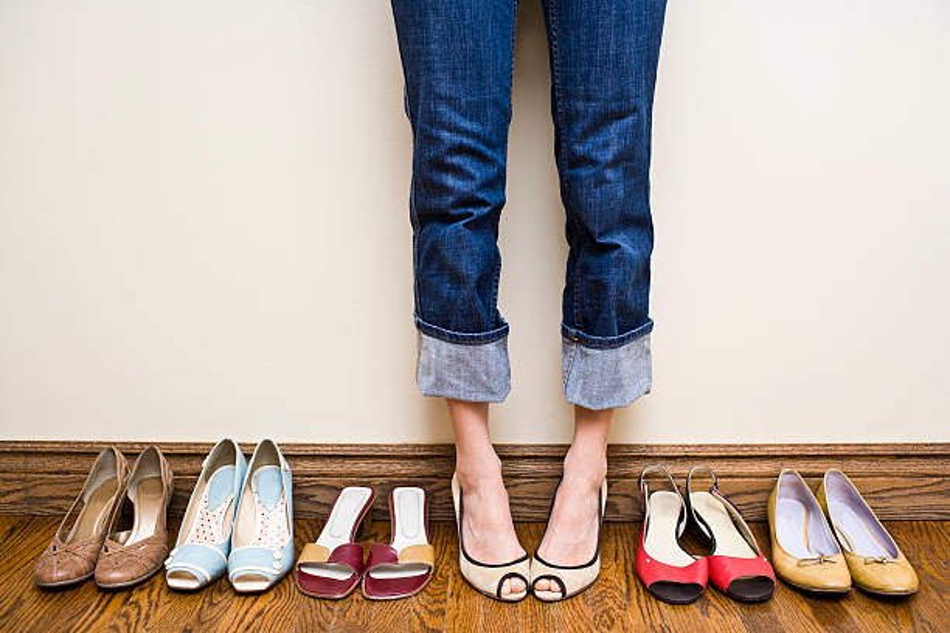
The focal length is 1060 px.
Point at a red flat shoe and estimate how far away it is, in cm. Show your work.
Position in the image: (666, 548)
Endpoints: (651, 466), (679, 604)
Span in pixels = √((679 - 651)² + (604 - 466)²) = 141 px
Real span ≈ 17.4 cm
Depth = focal length · real span / span in pixels = 1060 · 17.4 / 141 = 130.8 cm
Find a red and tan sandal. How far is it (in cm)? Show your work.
Position in the image: (730, 545)
Endpoints: (691, 469), (758, 601)
Span in pixels = √((758 - 691)² + (601 - 469)²) = 148 px
Real span ≈ 18.2 cm
Depth = focal length · real span / span in pixels = 1060 · 18.2 / 148 = 130.4 cm
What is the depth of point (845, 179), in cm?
136.8
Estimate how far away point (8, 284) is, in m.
1.438
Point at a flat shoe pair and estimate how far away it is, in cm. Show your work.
Position in the image: (834, 539)
Endpoints: (770, 495), (911, 593)
Span in pixels = √((911 - 770)² + (593 - 495)²) = 172 px
Real span ≈ 21.6 cm
Depth = focal length · real span / span in pixels = 1060 · 21.6 / 172 = 133.1 cm
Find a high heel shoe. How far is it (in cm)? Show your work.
Position in the image: (263, 523)
Endpoints: (255, 591), (272, 442)
Span in pixels = √((272 - 255)² + (591 - 442)²) = 150 px
Real span ≈ 19.0 cm
Depth = focal length · real span / span in pixels = 1060 · 19.0 / 150 = 134.3 cm
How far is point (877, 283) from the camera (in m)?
1.396
